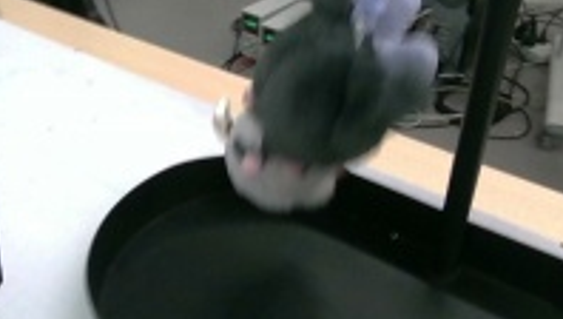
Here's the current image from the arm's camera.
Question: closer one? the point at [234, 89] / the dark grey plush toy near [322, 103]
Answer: Pretty sure it's the dark grey plush toy near [322, 103].

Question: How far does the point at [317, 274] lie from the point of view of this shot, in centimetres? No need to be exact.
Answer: 32 cm, roughly.

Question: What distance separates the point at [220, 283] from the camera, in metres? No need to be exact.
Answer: I'd estimate 0.31 m.

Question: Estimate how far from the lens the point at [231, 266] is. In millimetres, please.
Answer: 324 mm.

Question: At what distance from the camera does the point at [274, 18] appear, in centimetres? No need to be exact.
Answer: About 177 cm.

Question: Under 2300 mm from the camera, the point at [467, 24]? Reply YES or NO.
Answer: YES.

